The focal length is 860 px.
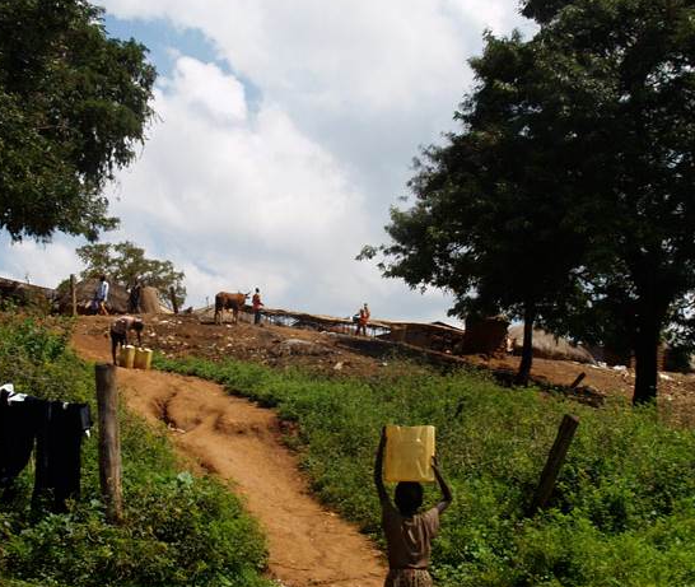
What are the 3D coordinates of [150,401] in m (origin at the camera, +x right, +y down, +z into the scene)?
(-3.58, 1.97, 15.45)

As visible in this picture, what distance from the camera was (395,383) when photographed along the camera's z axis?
1750cm

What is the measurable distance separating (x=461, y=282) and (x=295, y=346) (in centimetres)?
482

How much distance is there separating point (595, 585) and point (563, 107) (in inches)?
506

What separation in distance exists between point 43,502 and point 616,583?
555cm

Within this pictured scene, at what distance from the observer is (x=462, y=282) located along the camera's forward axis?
23205mm

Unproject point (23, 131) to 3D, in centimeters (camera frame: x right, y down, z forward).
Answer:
(-757, -377, 2003)

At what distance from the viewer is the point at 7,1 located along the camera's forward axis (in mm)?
21152

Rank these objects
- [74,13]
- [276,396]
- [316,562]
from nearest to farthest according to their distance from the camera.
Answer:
1. [316,562]
2. [276,396]
3. [74,13]

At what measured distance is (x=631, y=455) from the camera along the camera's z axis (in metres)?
11.9

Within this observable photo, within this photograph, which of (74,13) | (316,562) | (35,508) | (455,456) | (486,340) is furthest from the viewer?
(486,340)

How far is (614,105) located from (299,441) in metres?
10.4

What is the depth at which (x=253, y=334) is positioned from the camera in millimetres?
23492

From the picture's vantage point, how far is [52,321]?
49.7 feet

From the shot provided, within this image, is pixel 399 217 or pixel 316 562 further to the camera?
pixel 399 217

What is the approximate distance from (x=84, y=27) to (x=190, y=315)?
8.93m

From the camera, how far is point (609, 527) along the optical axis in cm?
1058

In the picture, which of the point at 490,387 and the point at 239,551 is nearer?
the point at 239,551

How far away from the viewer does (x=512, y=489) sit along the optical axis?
454 inches

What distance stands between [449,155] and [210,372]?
9608mm

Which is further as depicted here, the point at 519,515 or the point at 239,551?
the point at 519,515

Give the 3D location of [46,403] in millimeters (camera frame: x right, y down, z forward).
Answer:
(-2798, 1017, 7857)

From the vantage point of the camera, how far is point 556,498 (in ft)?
37.1
